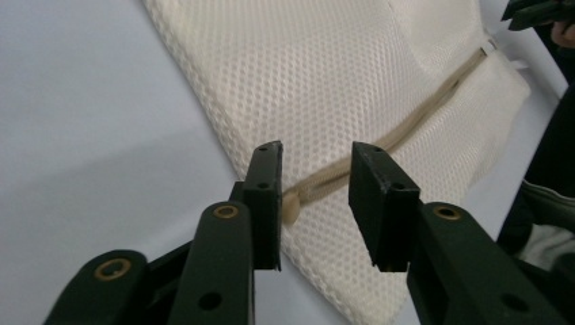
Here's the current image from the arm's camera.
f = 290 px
(1) Could you estimate how far the spot at pixel <373, 107> is from the camera?
A: 8 inches
B: 16 inches
C: 32 inches
D: 4 inches
Solution: A: 8 inches
(2) What's the camera depth reading for the spot at pixel <46, 85>?
A: 5 inches
B: 8 inches
Solution: A: 5 inches
(3) is the camera less than 20 inches away from the spot at pixel <499, 111>
A: Yes
B: No
Solution: A: Yes
(4) whether the spot at pixel <87, 199> is farther from the viewer than the spot at pixel <290, 134>
A: No
B: Yes
Solution: A: No
(5) distance from camera to the spot at pixel <529, 201>?
A: 53 inches
B: 16 inches
C: 29 inches
Solution: B: 16 inches
(6) Let me know the depth of the spot at pixel <111, 103>.
A: 10 inches
B: 40 inches
C: 5 inches
D: 20 inches
Solution: C: 5 inches
